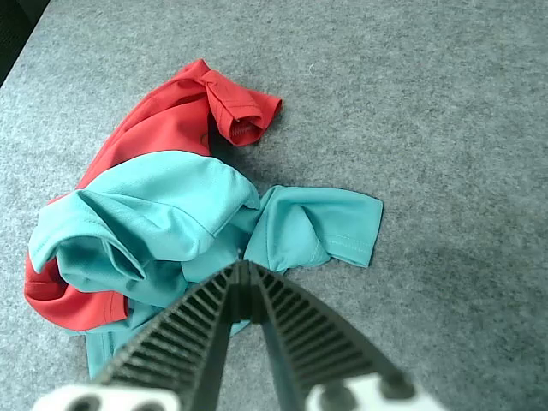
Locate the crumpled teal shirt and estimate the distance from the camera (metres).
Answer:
[163, 215], 0.251 metres

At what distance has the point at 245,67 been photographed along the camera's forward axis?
395 millimetres

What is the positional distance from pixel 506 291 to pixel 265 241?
171 millimetres

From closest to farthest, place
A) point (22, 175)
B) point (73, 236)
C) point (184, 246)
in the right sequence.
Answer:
point (73, 236) < point (184, 246) < point (22, 175)

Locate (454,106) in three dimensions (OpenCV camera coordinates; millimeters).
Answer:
(154, -85, 329)

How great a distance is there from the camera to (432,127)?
326 mm

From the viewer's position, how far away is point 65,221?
22.7cm

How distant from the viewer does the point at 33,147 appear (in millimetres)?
416

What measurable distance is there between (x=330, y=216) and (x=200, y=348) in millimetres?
227

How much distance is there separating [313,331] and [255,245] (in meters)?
0.191

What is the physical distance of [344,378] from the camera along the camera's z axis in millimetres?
80

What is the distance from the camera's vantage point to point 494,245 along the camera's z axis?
281 millimetres

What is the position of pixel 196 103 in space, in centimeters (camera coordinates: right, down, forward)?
(-6.2, -8.4, 31.4)

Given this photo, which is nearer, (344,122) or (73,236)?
(73,236)

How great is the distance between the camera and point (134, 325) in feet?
0.977

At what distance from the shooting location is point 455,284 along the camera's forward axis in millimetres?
277

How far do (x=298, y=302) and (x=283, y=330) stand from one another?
12 millimetres

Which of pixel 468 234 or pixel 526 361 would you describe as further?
pixel 468 234
